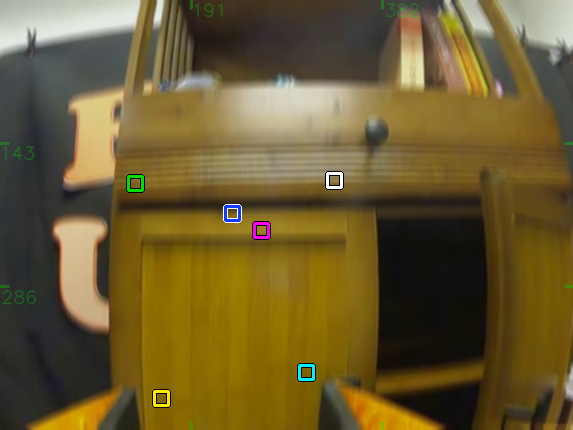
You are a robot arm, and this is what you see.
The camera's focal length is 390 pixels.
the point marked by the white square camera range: 15.7 inches
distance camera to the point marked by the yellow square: 13.8 inches
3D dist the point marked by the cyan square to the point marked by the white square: 9.0 inches
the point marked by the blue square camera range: 15.4 inches
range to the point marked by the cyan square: 14.4 inches
